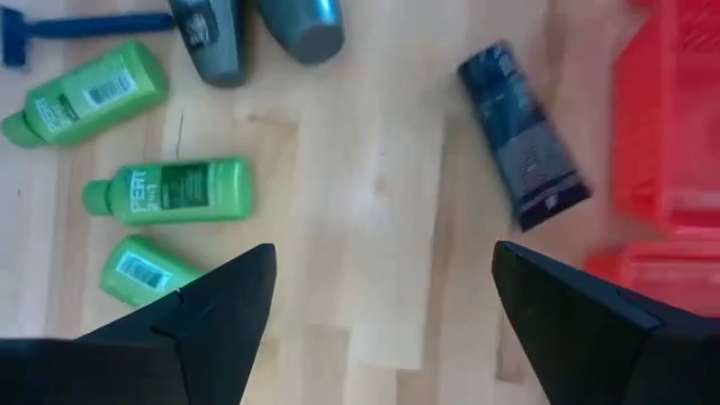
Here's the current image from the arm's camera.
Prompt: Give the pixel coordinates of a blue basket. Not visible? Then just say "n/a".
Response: n/a

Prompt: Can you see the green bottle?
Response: Yes

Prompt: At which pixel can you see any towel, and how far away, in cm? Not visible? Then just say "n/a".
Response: n/a

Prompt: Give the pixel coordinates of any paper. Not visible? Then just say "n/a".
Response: n/a

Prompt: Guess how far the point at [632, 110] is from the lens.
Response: 18.5 centimeters, roughly.

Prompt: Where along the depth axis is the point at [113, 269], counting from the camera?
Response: Somewhere near 20.7 centimeters.

